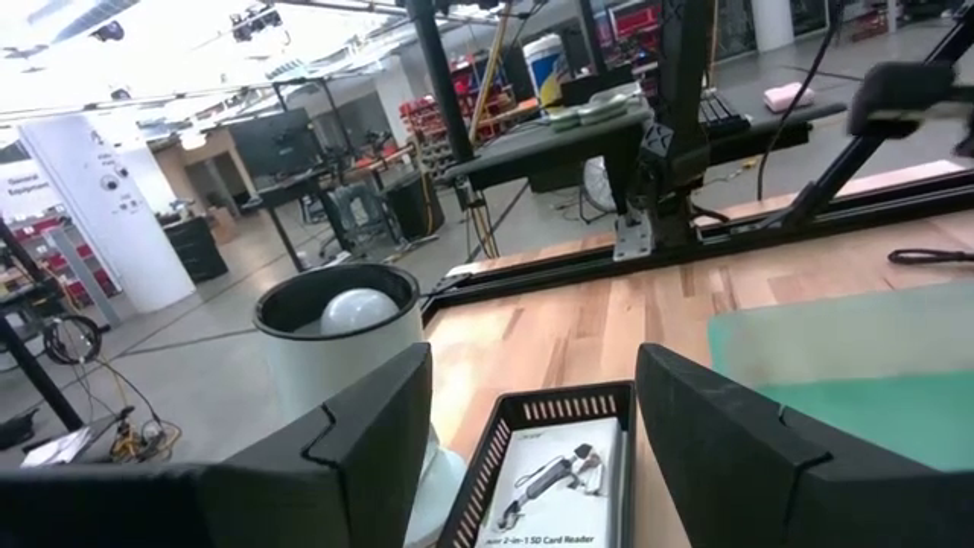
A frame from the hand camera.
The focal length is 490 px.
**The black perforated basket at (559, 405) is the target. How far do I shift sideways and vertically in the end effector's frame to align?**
1.9 inches to the right, 7.7 inches down

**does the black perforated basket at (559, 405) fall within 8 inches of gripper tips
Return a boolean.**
False

